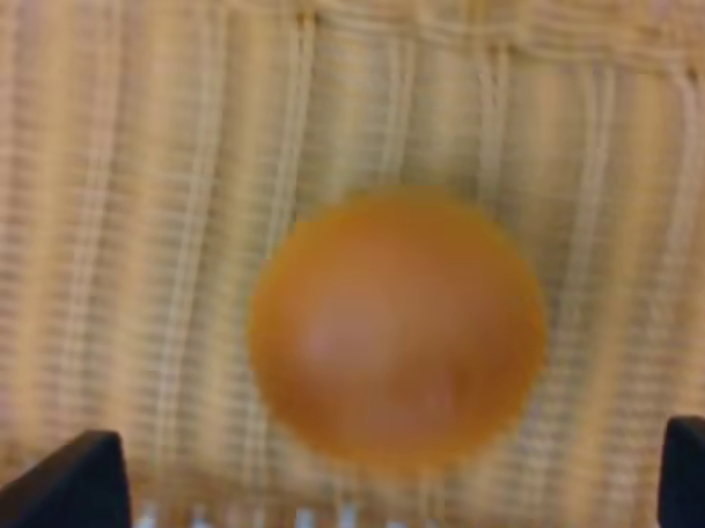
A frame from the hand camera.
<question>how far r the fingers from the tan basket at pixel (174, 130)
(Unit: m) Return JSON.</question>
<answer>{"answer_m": 0.117}</answer>
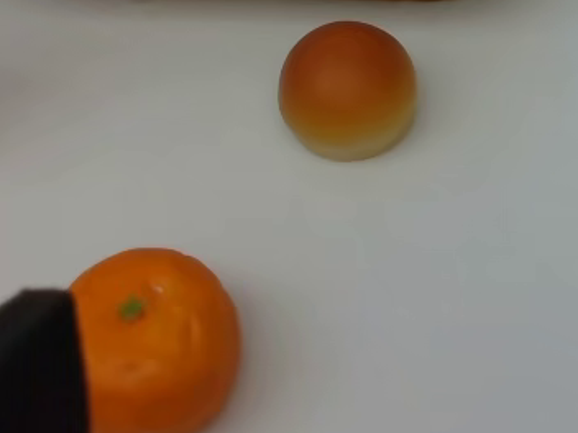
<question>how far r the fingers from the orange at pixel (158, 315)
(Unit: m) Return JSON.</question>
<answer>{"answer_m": 0.249}</answer>
